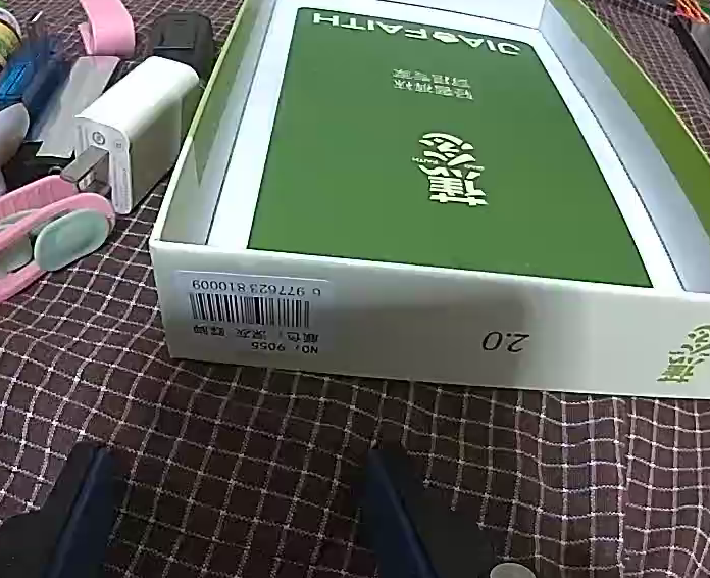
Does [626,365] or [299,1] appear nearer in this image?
[626,365]

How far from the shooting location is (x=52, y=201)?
0.531 ft

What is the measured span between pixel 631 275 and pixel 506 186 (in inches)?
1.96

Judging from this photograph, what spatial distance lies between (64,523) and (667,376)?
133mm

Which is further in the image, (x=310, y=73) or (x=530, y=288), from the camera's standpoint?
(x=310, y=73)

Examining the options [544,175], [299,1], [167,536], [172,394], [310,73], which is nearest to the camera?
[167,536]

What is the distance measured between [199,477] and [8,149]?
0.111m

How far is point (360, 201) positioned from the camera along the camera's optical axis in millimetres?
183

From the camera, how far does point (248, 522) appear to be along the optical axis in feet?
0.378

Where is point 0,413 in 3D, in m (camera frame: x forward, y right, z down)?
(0.122, -0.078, 0.028)

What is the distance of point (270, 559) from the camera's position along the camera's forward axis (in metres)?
0.111

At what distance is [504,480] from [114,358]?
92 millimetres

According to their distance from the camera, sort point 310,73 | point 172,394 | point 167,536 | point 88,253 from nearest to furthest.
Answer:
1. point 167,536
2. point 172,394
3. point 88,253
4. point 310,73

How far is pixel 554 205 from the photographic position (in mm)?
195

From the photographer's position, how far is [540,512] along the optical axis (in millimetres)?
125

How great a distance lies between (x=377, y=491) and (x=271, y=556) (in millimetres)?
26

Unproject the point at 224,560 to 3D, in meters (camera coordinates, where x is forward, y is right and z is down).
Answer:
(0.109, -0.023, 0.051)

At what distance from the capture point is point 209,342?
133 millimetres

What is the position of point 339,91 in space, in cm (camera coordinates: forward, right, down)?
(22.9, -0.4, -7.4)

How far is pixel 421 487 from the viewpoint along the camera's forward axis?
10.1cm

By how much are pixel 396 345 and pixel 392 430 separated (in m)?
0.019

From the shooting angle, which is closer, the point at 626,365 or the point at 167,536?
the point at 167,536

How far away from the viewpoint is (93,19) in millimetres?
226
